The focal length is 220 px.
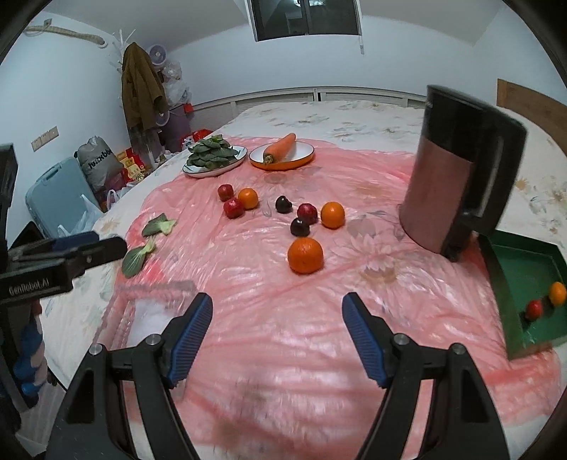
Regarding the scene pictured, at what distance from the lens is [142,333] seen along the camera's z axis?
0.737 ft

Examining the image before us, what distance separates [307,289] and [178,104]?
7.558 ft

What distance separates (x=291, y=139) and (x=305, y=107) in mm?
746

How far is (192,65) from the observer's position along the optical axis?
1.57m

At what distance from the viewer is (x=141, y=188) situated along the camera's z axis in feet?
1.94

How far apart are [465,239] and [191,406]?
405 millimetres

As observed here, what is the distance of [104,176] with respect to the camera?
1135 mm

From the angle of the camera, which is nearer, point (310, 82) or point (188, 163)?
point (188, 163)

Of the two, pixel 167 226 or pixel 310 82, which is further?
pixel 310 82

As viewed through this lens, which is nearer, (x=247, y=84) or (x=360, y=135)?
(x=360, y=135)

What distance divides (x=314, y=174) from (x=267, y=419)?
0.44 metres

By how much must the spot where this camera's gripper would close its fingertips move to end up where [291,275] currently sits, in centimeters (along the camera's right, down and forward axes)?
(1.6, 1.1, 13.5)

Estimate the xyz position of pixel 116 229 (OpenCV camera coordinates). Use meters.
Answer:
(-0.387, -0.020, 0.419)

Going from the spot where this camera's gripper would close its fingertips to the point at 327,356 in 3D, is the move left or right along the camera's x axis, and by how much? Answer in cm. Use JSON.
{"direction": "right", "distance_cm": 4.4}

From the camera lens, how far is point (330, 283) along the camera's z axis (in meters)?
0.24

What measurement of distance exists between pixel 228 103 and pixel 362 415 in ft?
7.69

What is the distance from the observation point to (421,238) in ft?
0.94

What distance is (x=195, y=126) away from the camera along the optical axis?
207.5 centimetres

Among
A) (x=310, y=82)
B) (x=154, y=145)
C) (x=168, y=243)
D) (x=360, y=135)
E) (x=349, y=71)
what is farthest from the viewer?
(x=154, y=145)

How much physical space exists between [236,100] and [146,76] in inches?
36.56

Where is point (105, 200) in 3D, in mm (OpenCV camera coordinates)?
(-1259, -269, 1207)

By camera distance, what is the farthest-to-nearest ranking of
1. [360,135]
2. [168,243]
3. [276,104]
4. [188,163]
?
[276,104] > [360,135] > [188,163] > [168,243]

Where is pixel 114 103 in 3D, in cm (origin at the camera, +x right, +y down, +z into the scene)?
(-139.7, -115.1, 119.8)

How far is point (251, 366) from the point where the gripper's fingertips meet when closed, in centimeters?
10.1

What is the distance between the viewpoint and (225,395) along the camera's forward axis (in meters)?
0.16

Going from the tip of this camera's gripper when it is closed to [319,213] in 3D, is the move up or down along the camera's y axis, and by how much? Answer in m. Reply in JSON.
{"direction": "up", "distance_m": 0.075}

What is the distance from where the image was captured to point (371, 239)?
0.968ft
